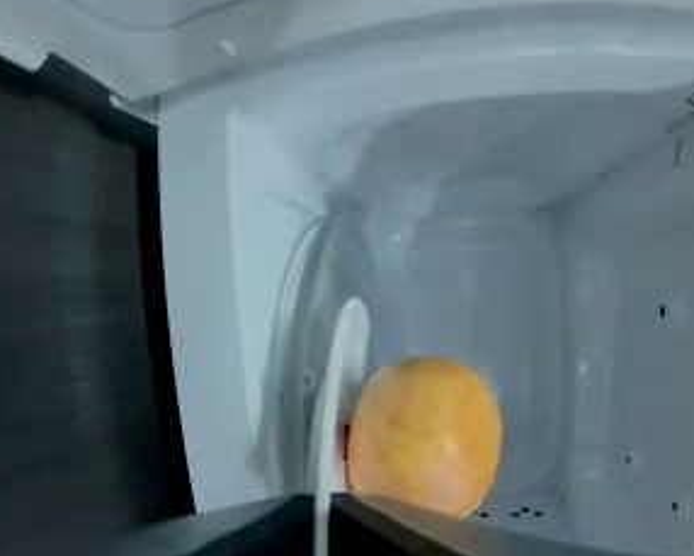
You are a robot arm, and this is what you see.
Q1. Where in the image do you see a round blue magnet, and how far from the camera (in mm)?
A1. can't see any round blue magnet

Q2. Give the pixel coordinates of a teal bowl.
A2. not found

Q3. Tell me how far into the scene the orange food sits, measured from the camera. Measure in mm.
A3. 123mm

